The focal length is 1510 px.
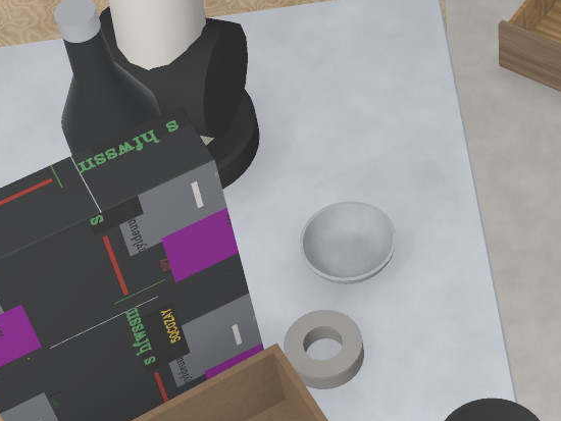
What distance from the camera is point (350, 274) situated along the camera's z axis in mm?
1274

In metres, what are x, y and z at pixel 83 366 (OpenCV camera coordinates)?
(-0.145, 0.114, 1.112)

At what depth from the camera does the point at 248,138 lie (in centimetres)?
134.1

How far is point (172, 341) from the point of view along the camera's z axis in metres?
1.142

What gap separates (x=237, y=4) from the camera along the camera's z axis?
152.5cm

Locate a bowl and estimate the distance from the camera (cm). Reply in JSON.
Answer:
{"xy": [348, 242], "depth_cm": 129.4}

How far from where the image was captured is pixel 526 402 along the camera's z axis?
215.6 centimetres

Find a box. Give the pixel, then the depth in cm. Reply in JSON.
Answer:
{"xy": [94, 286], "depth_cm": 105.2}

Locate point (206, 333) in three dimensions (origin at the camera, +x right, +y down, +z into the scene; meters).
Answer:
(-0.056, 0.094, 1.155)

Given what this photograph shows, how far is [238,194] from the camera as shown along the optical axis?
4.416ft

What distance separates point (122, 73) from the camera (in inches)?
44.76

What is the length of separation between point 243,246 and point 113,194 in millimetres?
318

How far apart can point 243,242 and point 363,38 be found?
10.05 inches

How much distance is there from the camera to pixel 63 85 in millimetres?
1453
